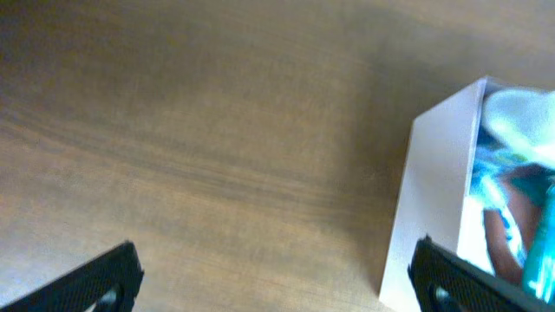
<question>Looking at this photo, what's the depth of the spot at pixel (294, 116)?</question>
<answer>Depth: 30 centimeters.</answer>
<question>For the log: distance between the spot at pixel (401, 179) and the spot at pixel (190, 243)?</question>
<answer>About 22 centimeters.</answer>
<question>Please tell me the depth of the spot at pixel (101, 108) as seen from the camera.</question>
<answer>It's roughly 28 centimeters from the lens.</answer>
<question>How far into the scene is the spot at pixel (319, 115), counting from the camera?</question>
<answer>Somewhere near 30 centimeters.</answer>
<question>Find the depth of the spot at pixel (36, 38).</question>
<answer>29 centimeters from the camera.</answer>
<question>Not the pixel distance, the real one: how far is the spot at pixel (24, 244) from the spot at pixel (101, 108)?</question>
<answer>Looks like 14 centimeters.</answer>
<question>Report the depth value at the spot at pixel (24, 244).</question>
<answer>It's about 24 centimeters away.</answer>
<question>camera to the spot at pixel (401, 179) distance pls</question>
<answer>Looks like 29 centimeters.</answer>
